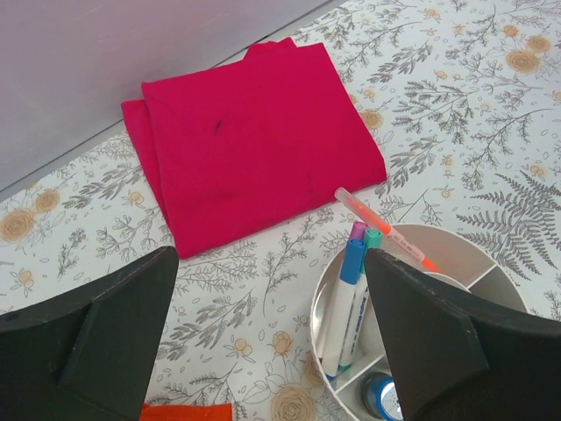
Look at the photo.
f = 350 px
From the fingertips, the distance to the blue-capped marker at 344,289 comes to eleven centimetres.
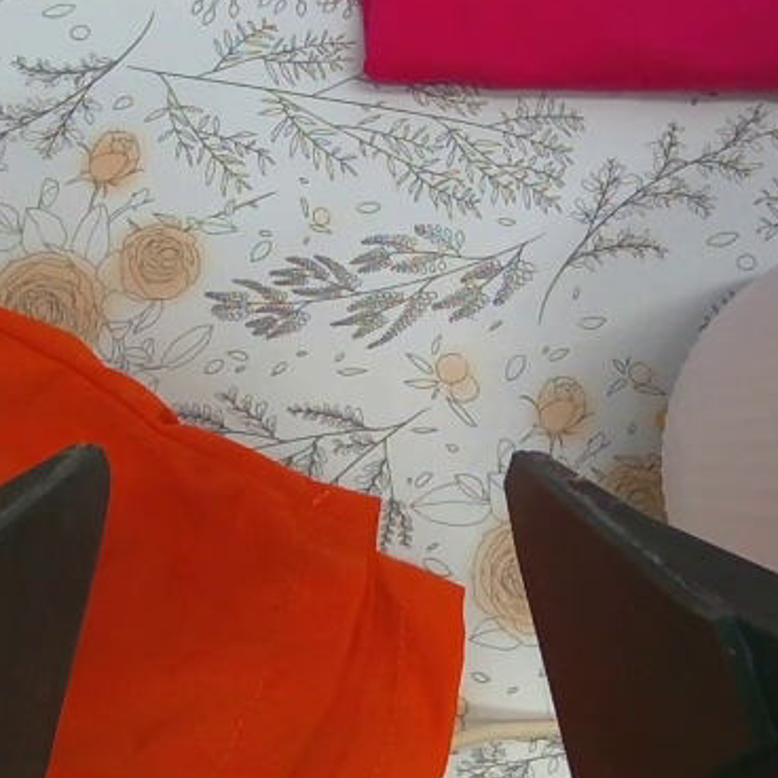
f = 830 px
From the fingertips, the distance to the orange cloth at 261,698 comes to ten centimetres.
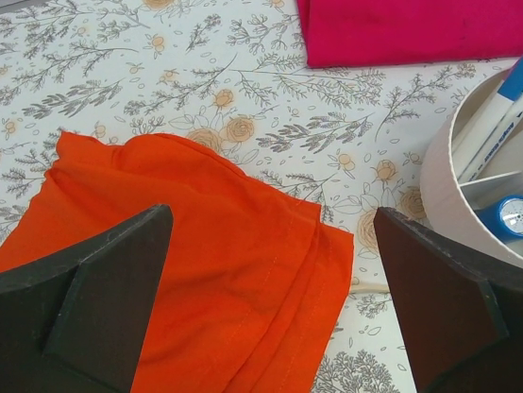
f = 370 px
From the fingertips, the distance to the orange cloth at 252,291 comes to fourteen centimetres.
